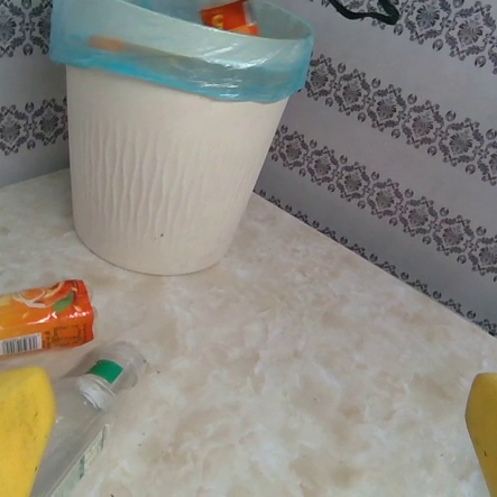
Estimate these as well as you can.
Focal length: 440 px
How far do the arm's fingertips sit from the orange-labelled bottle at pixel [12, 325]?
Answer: 0.352 metres
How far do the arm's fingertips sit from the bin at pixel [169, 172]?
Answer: 0.371 metres
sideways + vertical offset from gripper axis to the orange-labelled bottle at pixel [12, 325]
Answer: 0.211 metres left, 0.164 metres down
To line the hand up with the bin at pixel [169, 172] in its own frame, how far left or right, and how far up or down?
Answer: 0.091 metres left, 0.069 metres down
